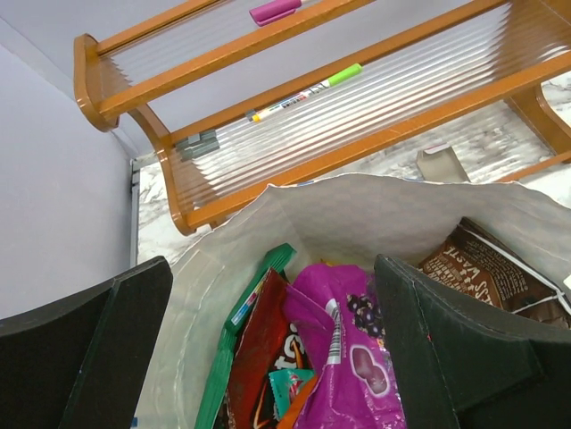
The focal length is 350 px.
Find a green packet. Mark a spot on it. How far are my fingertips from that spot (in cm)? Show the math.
Where the fingertips would meet: at (271, 262), depth ≈ 14.9 cm
Green packet: at (286, 382), depth ≈ 31.8 cm
Forward = object depth - fingertip depth = 31.8 - 14.9 = 16.9 cm
Right of the fingertips ≈ 0.5 cm
Down from the fingertips ≈ 13.0 cm
Straight-line distance = sqrt(forward^2 + right^2 + down^2) = sqrt(16.9^2 + 0.5^2 + 13.0^2) = 21.3 cm
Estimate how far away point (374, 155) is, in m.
0.549
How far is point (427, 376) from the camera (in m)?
0.096
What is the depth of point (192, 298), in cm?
25.8
